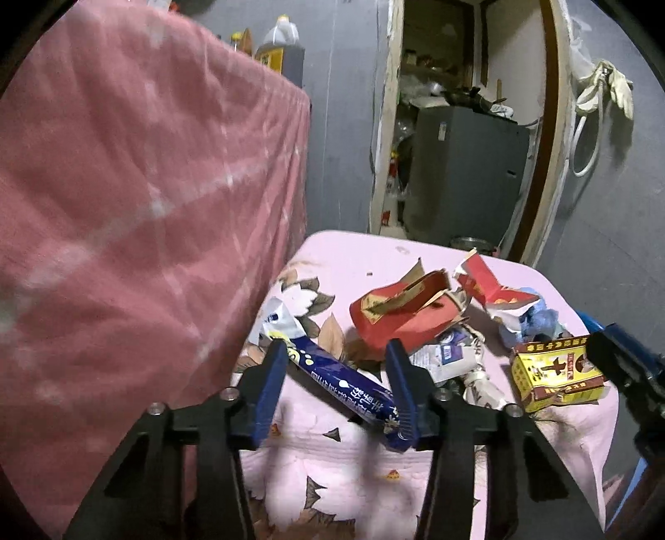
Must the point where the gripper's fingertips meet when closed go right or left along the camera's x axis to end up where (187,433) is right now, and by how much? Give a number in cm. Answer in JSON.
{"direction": "left", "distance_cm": 4.7}

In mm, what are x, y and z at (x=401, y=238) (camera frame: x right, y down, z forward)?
(434, -272, 1593)

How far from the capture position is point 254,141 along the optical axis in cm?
24.4

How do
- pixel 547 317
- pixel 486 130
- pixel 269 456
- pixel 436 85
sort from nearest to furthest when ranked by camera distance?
pixel 269 456, pixel 547 317, pixel 486 130, pixel 436 85

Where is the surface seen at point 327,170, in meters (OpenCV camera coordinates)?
(-0.020, -0.333, 0.724)

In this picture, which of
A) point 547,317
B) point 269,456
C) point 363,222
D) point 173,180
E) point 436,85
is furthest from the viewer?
point 436,85

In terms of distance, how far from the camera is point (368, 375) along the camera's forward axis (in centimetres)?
18.7

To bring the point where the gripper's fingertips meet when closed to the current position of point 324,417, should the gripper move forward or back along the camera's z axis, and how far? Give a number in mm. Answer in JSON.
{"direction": "forward", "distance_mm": 23}

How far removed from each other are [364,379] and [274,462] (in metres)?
0.09

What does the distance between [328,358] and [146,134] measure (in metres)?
0.18

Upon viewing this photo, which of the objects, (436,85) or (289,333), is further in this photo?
(436,85)

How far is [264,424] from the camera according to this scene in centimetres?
7.8

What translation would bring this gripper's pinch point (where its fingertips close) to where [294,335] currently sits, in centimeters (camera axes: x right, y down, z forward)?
(-3.0, 0.8, 6.2)

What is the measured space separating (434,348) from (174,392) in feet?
0.61

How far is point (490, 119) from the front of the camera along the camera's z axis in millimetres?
860

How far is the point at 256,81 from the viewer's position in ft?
0.68

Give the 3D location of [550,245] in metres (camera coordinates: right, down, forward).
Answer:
(0.927, -0.148, 0.793)

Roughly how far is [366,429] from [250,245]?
0.695 feet

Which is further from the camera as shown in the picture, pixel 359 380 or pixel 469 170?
pixel 469 170

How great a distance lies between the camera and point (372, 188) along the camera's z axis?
759 mm

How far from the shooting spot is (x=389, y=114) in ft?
2.06

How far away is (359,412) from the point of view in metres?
0.14

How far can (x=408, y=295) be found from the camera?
176 mm

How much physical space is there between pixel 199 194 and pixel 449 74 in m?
2.23

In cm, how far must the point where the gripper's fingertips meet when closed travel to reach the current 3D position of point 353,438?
7.0

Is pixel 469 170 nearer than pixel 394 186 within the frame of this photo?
Yes
